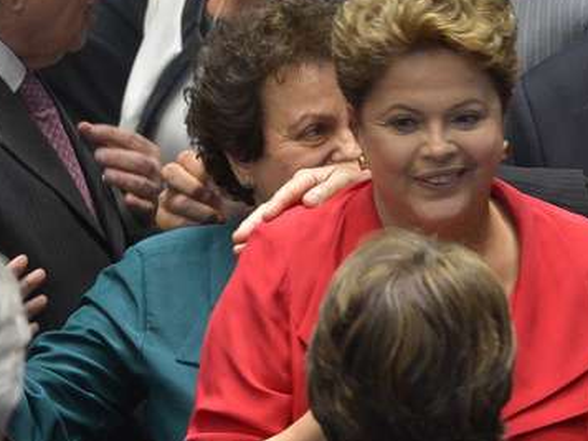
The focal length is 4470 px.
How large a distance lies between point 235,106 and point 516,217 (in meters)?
0.86

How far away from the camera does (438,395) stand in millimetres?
5502

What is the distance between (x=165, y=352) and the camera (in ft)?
25.0

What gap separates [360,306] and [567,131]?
134 inches

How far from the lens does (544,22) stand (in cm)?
942

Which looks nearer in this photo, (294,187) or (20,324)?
(20,324)

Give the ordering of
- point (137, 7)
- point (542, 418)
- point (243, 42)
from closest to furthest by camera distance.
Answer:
point (542, 418) → point (243, 42) → point (137, 7)

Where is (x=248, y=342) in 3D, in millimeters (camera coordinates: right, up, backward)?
(-70, -189, -6913)

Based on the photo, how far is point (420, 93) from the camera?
7.02 metres

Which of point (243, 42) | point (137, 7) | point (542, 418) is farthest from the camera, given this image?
point (137, 7)

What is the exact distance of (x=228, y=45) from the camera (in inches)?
317

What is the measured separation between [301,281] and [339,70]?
36 centimetres

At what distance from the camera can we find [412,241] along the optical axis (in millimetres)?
5705

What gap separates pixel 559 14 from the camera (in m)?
9.44

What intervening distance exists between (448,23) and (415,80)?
0.42 feet

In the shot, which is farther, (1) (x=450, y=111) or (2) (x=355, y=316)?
(1) (x=450, y=111)

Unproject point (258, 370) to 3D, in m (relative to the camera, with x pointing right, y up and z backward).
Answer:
(-0.05, -0.23, -6.86)

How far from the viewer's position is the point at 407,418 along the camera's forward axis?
552 centimetres

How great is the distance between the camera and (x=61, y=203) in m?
8.95

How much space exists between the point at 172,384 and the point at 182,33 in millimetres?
3794

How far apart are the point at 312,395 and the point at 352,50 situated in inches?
56.2

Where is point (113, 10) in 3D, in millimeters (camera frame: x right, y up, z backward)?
(-494, 574, -12229)

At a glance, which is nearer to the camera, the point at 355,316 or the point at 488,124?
the point at 355,316
